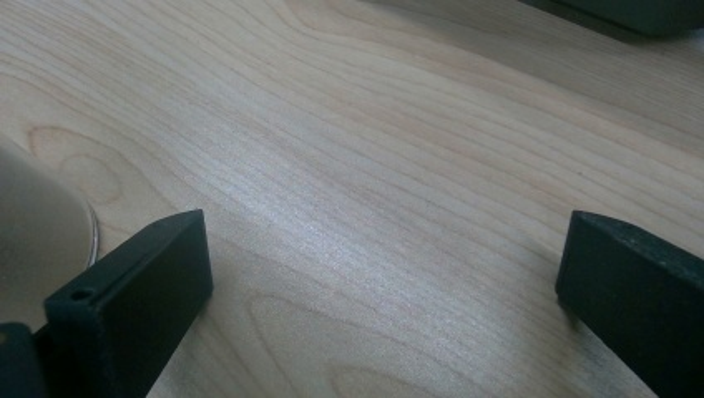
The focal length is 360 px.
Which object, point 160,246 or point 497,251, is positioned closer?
point 160,246

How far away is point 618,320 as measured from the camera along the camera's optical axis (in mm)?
63

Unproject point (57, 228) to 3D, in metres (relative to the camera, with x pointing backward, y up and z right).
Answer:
(-0.072, -0.006, -0.059)

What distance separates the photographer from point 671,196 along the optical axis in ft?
0.315

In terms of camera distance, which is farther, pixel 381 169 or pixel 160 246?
pixel 381 169

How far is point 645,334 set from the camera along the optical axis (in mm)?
58

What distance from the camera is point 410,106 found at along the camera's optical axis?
0.112m

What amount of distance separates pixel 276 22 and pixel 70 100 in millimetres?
73

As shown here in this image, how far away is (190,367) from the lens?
0.075 meters

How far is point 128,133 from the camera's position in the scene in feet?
0.357

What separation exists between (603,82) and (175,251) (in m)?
0.134

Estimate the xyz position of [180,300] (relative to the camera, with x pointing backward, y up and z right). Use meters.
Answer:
(-0.066, -0.019, -0.031)

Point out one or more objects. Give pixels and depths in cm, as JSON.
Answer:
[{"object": "silver-lidded can", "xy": [37, 241], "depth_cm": 7.1}]

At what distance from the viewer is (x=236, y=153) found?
0.344 feet

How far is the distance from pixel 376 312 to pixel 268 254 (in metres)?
0.030

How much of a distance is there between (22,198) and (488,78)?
124mm

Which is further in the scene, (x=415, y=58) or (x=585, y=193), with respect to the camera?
(x=415, y=58)

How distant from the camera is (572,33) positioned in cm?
12.8
